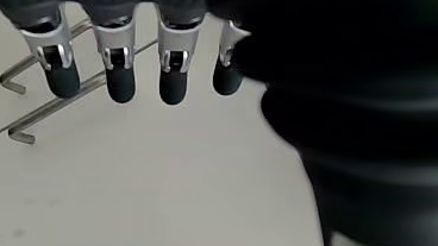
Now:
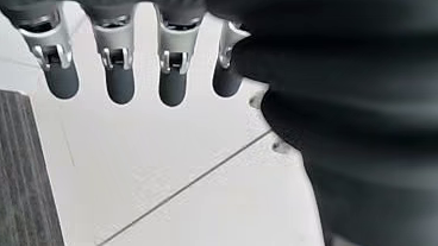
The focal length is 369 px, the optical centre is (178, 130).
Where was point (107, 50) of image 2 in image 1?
on the gripper
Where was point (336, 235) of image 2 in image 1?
on the gripper
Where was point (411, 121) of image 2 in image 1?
on the gripper
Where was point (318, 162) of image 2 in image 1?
on the gripper
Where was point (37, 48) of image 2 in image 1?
on the gripper
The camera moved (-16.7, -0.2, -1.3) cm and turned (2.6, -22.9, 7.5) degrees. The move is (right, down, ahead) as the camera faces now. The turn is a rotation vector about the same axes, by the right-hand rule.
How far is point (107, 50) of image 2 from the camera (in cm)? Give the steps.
In image 1: it moves with the camera, so can't triangulate
Depth ≈ 16.3 cm
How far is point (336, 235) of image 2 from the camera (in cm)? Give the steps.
In image 1: it moves with the camera, so can't triangulate
Depth ≈ 7.2 cm
